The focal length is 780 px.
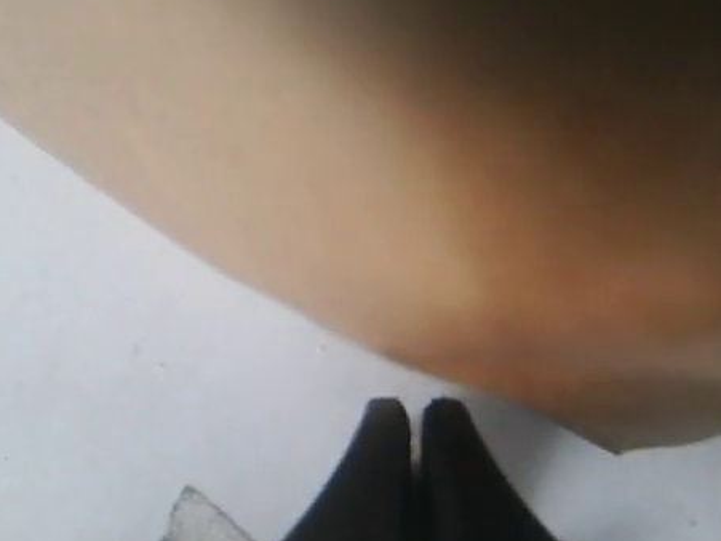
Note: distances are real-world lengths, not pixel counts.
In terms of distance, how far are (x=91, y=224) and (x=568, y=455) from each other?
0.309 feet

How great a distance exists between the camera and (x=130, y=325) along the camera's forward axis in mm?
140

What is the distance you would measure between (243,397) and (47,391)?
1.27 inches

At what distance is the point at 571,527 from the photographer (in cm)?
13.7

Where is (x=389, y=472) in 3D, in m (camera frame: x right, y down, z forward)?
(0.003, 0.023, 0.092)

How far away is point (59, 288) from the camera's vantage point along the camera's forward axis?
141 mm

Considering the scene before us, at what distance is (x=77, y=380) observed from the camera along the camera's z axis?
138 mm

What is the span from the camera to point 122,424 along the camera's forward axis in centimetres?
13.6

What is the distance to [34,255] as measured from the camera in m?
0.14

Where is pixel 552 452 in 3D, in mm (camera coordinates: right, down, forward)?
(34, 32, 140)

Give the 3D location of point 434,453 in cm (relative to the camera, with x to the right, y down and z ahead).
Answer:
(0.9, 2.2, 9.7)

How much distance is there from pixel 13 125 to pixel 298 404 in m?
0.07

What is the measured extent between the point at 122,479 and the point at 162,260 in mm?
37

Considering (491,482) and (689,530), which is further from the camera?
(689,530)

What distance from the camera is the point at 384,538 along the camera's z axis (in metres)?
0.08

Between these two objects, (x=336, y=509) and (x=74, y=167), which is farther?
(x=74, y=167)

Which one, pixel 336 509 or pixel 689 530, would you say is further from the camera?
pixel 689 530

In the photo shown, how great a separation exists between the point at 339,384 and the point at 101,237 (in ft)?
0.16

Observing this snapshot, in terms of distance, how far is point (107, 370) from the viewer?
138 millimetres

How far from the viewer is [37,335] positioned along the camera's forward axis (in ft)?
0.46
